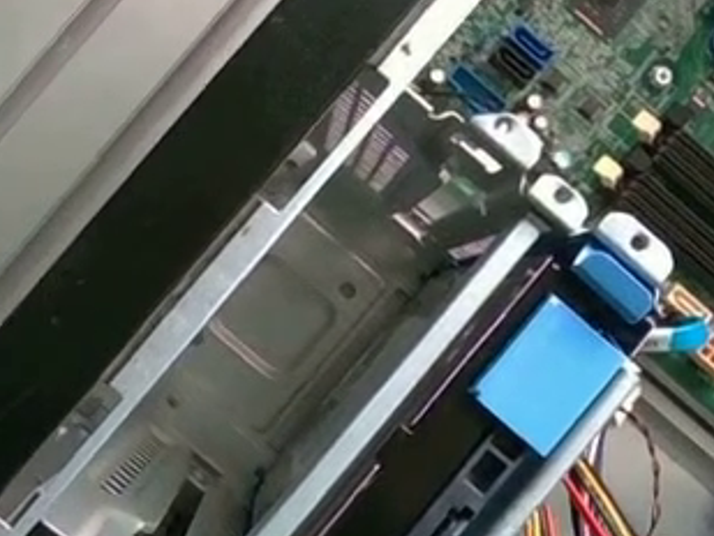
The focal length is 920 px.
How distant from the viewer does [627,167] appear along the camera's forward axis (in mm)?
321

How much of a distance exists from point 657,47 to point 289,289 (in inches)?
6.25

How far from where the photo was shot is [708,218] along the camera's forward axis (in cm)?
32.4

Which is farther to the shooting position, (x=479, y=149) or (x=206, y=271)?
(x=479, y=149)

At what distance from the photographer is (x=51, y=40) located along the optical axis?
0.335 metres

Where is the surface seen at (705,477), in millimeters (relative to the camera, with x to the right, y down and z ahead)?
(130, 78, 337)

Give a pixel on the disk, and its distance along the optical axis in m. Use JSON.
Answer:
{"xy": [428, 500], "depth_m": 0.184}

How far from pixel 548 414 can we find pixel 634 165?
6.45 inches

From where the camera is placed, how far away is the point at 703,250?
12.72 inches

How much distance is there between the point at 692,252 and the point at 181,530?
19.9cm

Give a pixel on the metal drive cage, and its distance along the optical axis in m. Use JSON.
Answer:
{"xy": [220, 412], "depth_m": 0.329}

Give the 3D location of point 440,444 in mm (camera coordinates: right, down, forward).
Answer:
(17, 36, 184)

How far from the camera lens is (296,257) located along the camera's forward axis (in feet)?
1.094

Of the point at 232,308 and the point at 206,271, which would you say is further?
the point at 232,308

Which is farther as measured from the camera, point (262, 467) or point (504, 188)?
point (262, 467)

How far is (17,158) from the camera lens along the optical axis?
333mm

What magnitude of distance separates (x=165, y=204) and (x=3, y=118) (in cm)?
20.1

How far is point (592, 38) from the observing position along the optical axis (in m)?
0.328

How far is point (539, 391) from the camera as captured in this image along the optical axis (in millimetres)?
182
